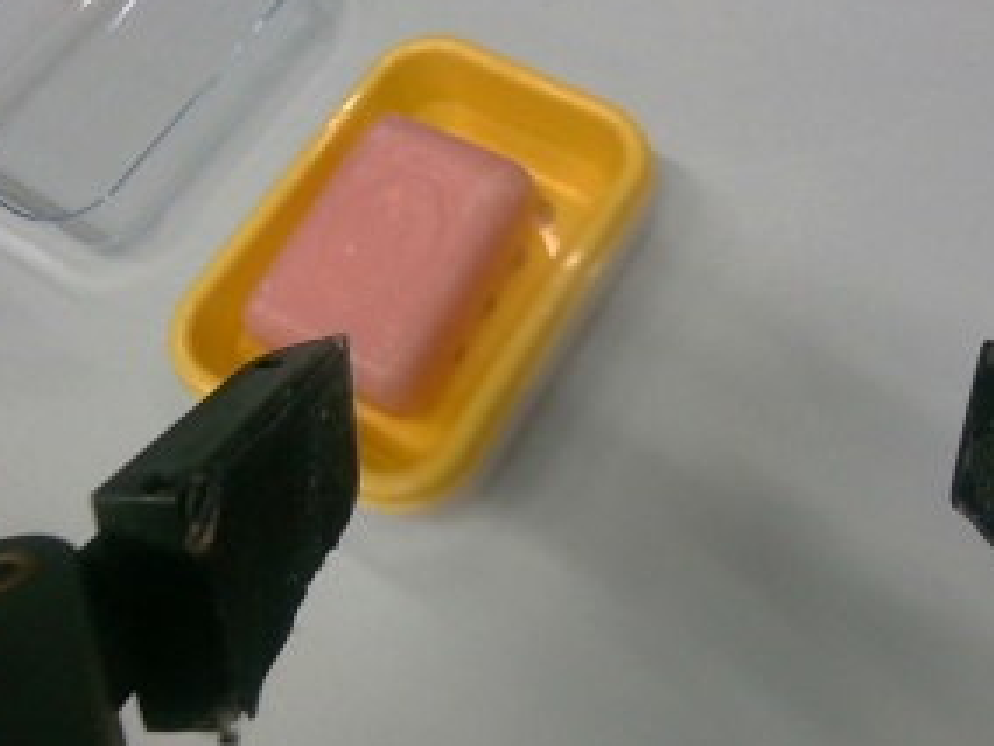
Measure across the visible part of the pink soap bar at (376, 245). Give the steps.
Real size ≈ 5.5 cm
Edges: (313, 205), (481, 312)
Size in pixels = √((481 - 313)² + (312 - 205)²) = 199 px
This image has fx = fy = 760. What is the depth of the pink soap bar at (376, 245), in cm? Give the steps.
Depth = focal length · real size / size in pixels = 760 · 5.5 / 199 = 21.0 cm
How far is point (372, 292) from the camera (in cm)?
19.5
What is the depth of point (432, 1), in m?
0.283
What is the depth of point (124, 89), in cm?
27.6
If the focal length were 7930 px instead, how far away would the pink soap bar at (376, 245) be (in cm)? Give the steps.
Depth = focal length · real size / size in pixels = 7930 · 5.5 / 199 = 219.2 cm
